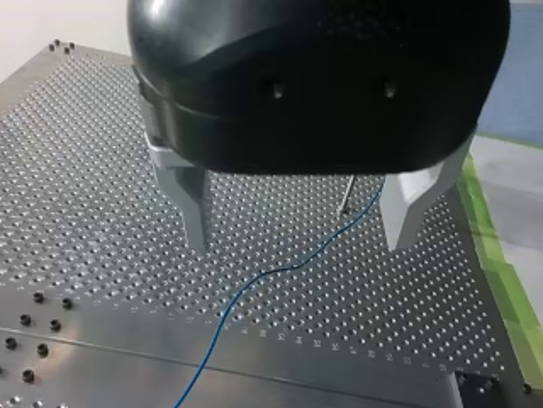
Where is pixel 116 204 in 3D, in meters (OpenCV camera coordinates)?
(-0.205, 0.001, 0.676)

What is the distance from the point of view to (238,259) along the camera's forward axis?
0.637 m

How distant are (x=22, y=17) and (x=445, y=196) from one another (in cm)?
128.1

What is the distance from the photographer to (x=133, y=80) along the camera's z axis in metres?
0.983

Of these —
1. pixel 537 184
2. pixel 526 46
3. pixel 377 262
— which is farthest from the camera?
pixel 526 46

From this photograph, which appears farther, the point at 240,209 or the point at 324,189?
the point at 324,189

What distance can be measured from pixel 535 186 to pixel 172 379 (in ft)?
2.554

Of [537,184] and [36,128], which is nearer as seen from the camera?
[36,128]

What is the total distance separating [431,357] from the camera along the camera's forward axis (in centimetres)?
57.0

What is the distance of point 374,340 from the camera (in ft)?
1.880

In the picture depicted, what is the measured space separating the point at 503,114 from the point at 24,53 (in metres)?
1.336

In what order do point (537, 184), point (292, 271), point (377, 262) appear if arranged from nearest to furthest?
point (292, 271)
point (377, 262)
point (537, 184)

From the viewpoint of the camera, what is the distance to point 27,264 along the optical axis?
0.564 meters

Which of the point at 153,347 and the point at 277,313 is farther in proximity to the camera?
the point at 277,313

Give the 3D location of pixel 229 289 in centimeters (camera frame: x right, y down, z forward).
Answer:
(-4.8, 9.9, 59.2)

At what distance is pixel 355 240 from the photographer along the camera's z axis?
0.716 m

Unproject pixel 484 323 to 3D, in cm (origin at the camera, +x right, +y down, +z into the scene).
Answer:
(25.8, 14.5, 63.0)

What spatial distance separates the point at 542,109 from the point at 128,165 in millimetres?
994

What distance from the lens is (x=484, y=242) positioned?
775mm

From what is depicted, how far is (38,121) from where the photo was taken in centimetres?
80.4

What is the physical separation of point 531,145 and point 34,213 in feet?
3.200

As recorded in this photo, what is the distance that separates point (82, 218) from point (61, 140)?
0.192m

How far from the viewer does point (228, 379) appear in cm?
49.5
